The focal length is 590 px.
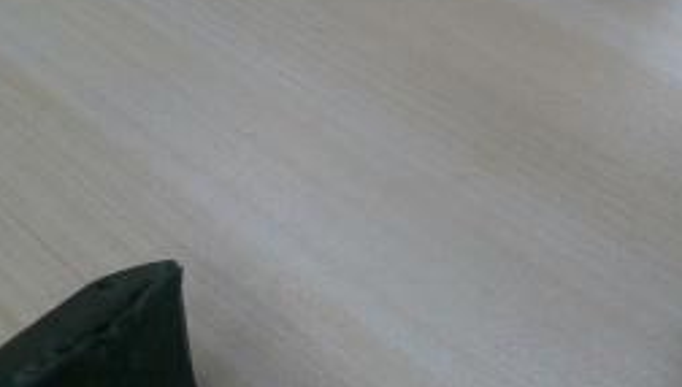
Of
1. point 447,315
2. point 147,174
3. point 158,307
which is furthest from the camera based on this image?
point 147,174

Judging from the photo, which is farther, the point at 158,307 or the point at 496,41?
the point at 496,41

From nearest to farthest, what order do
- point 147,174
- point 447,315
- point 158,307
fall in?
point 158,307 < point 447,315 < point 147,174

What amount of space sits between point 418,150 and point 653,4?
0.07 meters

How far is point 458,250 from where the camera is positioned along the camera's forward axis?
0.355ft

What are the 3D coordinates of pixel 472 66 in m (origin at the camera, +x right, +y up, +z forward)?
(0.029, 0.028, 0.131)

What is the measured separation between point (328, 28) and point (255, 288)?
65mm

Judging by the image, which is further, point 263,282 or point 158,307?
point 263,282

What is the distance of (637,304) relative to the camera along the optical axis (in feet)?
0.32

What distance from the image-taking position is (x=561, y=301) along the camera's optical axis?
0.10 m

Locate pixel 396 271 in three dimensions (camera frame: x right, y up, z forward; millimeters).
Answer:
(10, -15, 107)

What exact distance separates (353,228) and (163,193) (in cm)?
3.9

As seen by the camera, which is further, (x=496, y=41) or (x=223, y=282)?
(x=496, y=41)

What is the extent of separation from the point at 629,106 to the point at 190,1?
0.10 meters

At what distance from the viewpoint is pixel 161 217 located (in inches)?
4.70

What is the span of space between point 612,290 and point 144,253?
0.287 ft

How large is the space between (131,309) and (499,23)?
4.08 inches

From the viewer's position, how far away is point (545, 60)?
0.425ft

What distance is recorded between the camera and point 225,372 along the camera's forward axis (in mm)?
102

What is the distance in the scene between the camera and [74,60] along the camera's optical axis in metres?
0.14

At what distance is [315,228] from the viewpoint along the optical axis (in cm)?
11.4

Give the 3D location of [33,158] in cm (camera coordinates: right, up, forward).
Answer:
(-6.2, 0.7, 13.1)

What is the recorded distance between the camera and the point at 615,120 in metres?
0.12
